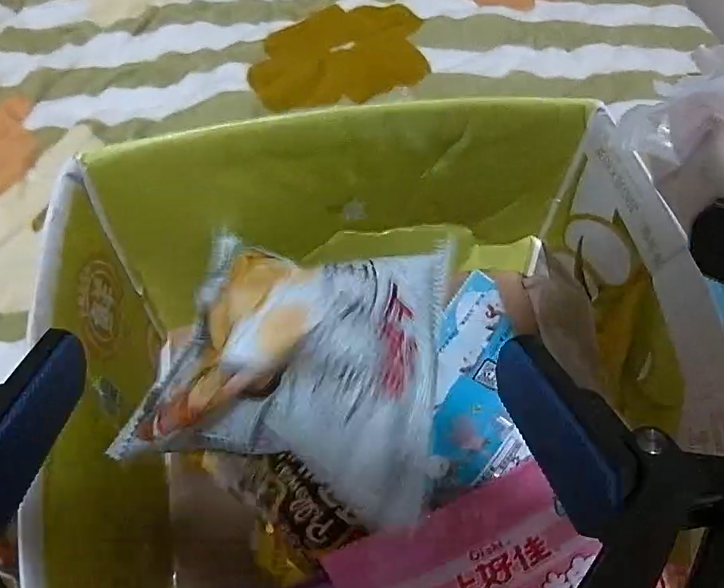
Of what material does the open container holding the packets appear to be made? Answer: It appears to be made of cardboard.
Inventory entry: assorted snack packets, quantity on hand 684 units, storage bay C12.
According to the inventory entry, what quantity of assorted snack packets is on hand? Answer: 684 units
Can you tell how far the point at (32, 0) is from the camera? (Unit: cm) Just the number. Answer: 61.5
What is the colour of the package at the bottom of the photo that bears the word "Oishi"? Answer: Pink
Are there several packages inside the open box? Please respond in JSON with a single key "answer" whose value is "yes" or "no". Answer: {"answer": "yes"}
